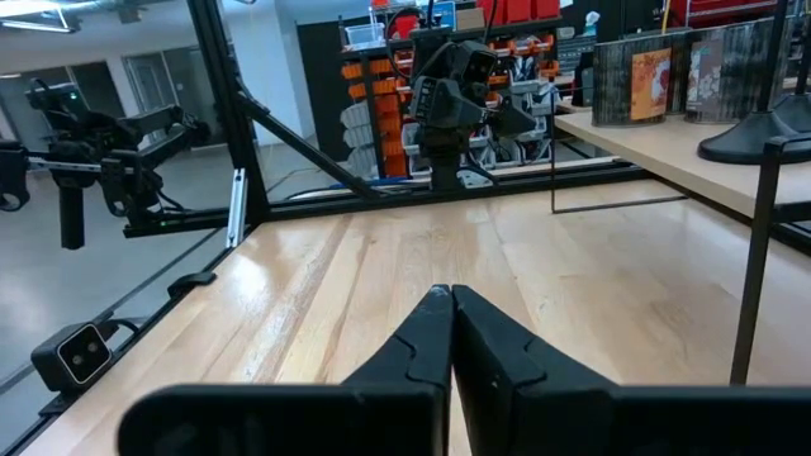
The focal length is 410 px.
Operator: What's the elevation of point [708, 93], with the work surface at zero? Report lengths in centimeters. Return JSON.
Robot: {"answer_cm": 17.8}
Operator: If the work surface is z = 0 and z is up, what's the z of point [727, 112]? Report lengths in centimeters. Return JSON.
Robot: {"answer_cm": 16.0}
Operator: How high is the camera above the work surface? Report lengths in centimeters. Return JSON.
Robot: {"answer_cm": 24.4}
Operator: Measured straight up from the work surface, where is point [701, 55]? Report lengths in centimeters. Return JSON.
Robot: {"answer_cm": 21.3}
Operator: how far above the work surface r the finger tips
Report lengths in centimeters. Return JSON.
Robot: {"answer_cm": 18.5}
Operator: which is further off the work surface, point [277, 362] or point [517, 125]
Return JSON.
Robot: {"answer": "point [517, 125]"}
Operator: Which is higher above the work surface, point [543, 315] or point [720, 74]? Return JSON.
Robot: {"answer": "point [720, 74]"}
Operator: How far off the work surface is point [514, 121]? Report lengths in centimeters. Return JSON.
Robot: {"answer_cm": 15.0}
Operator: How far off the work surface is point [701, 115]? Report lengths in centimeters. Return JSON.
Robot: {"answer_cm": 15.6}
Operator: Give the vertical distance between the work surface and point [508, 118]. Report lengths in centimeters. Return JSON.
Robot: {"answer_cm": 15.3}
